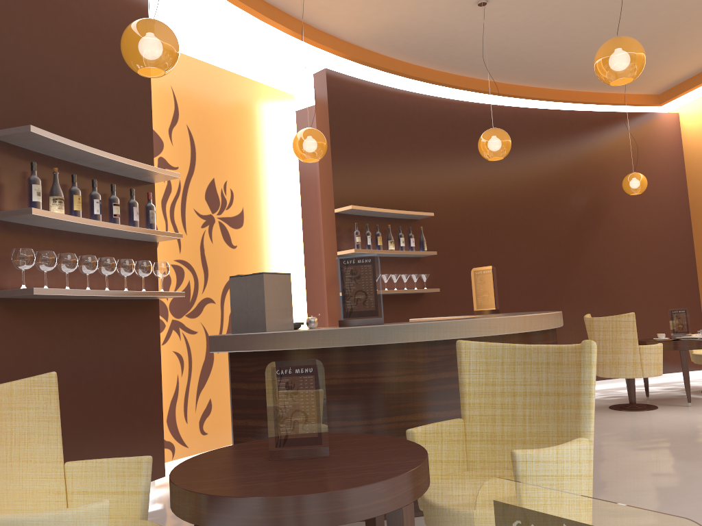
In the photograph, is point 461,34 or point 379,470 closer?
point 379,470

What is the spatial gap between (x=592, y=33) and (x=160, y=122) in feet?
15.0

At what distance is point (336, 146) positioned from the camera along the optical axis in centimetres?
644

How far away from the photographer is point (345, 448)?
2204 mm

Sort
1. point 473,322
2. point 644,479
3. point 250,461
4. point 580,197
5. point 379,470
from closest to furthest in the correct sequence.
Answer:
point 379,470
point 250,461
point 473,322
point 644,479
point 580,197

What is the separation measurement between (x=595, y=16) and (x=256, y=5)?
133 inches

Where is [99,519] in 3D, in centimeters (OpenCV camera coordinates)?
(-70, 72, 170)

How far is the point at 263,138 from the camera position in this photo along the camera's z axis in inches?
263

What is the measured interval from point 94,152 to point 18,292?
1.00 m

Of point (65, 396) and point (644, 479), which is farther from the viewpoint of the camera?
point (644, 479)

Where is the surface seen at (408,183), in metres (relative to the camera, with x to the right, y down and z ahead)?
(0.67, -0.93, 7.10)

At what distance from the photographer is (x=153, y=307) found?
4418 mm

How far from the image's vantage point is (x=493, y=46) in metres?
6.65

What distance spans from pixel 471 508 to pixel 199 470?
0.94m

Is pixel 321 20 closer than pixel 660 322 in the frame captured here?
Yes

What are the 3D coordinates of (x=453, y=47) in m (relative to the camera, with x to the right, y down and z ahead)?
(1.12, -2.35, 6.62)

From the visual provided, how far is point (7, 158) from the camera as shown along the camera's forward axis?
11.1 ft

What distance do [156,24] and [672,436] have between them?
4904mm

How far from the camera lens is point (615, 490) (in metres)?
3.69

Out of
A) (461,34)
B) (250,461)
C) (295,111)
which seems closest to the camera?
(250,461)

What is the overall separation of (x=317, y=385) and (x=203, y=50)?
485 centimetres

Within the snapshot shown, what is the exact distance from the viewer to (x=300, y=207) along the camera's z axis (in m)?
7.05

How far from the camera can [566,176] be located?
27.1ft
